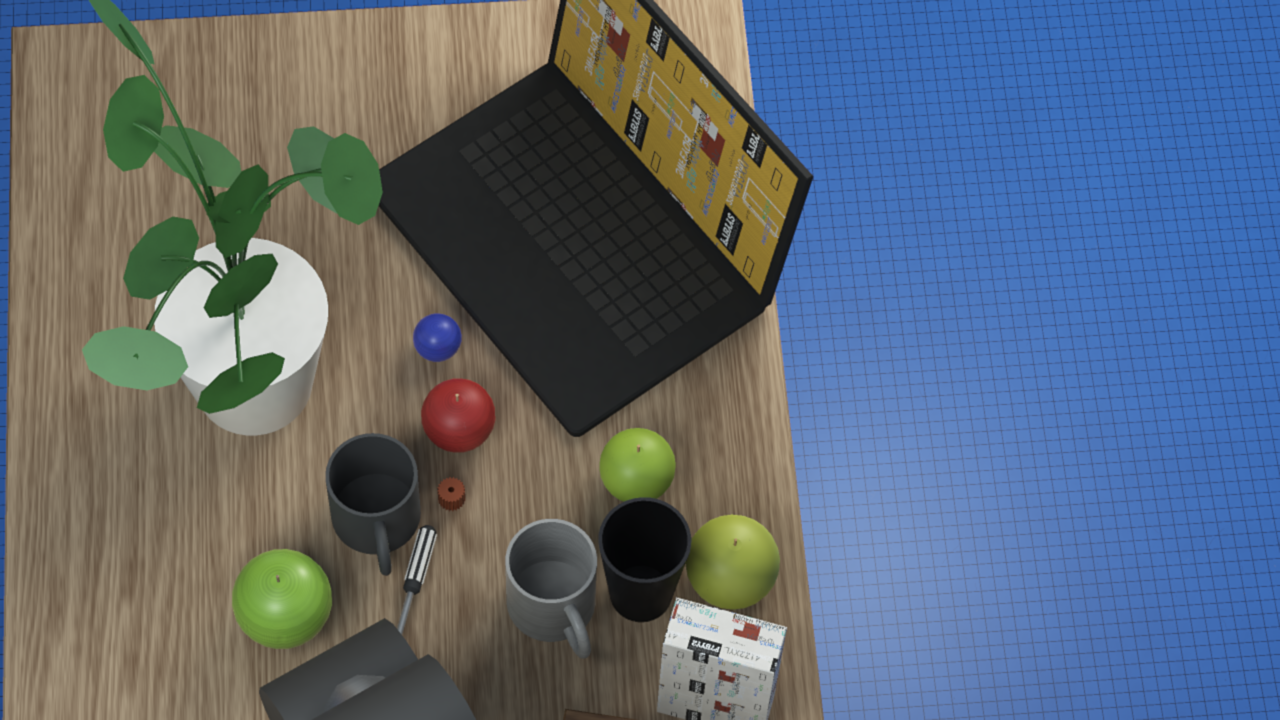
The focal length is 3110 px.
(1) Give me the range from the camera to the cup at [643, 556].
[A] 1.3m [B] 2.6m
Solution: [B]
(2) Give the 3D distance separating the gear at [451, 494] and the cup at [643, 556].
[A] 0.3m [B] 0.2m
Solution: [B]
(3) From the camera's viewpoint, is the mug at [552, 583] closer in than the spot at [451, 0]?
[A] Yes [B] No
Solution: [A]
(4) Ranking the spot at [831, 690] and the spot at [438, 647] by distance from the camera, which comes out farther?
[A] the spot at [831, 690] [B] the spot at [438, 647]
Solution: [A]
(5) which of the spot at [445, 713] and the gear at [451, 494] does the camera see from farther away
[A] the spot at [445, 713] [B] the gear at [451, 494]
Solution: [B]
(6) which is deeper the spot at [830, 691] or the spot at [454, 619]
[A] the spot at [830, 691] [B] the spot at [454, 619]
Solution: [A]
